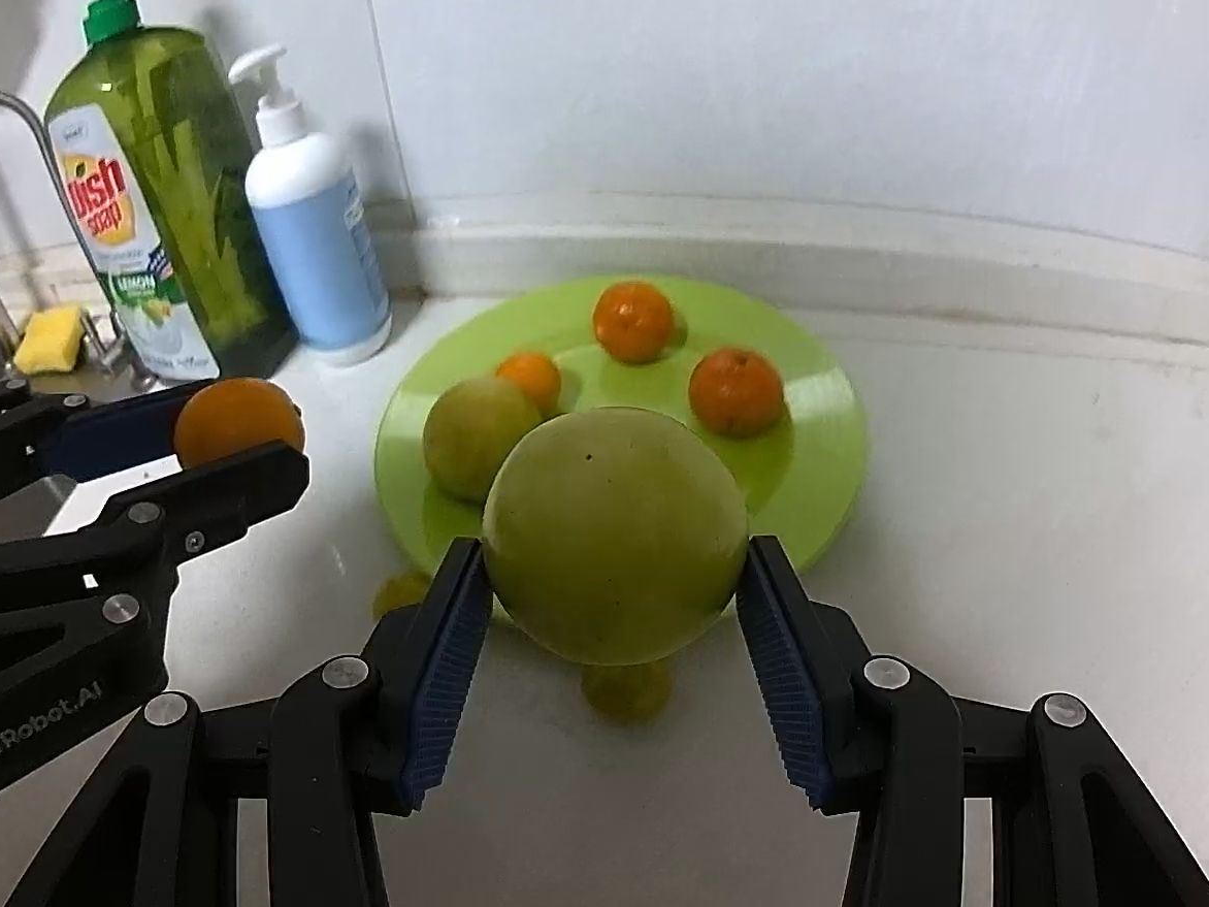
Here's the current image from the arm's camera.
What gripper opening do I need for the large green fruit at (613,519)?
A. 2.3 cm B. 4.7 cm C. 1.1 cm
B

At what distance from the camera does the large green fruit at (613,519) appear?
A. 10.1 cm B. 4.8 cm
A

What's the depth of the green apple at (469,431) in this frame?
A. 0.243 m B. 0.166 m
A

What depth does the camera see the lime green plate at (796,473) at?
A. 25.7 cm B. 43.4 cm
A

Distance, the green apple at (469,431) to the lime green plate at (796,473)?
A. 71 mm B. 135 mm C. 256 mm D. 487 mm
B

